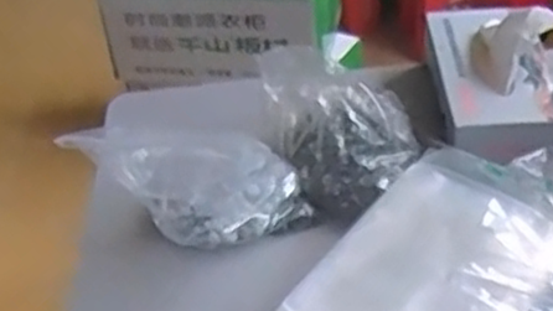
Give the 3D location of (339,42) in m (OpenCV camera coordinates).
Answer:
(0.113, -0.204, 1.544)

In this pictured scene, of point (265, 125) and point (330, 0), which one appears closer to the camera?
point (265, 125)

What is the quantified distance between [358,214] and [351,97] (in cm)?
12.8

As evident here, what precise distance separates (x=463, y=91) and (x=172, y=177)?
1.056 ft

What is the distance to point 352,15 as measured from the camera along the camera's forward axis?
184.5cm

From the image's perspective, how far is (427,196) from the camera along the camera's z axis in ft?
2.62

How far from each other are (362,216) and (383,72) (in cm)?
26.9

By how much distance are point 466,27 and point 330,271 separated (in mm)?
370

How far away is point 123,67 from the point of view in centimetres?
154.2

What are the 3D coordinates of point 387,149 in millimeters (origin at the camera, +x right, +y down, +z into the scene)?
(109, -6, 851)

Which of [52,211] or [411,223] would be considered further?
[52,211]

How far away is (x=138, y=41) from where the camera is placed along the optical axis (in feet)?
4.89

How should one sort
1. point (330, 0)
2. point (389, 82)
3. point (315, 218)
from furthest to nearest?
point (330, 0) → point (389, 82) → point (315, 218)

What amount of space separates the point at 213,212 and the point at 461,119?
0.26 meters

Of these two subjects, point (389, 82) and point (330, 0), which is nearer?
point (389, 82)

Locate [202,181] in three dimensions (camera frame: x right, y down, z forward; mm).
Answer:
(-71, 25, 825)

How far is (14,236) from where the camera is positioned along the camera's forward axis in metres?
1.53

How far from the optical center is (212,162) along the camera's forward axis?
0.83 m

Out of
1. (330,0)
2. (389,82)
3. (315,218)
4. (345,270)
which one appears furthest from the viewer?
(330,0)

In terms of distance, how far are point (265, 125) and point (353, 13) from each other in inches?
38.85

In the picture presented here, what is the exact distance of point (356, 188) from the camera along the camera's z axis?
2.744 feet

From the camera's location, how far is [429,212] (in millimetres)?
788

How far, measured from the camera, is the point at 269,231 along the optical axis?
2.766ft
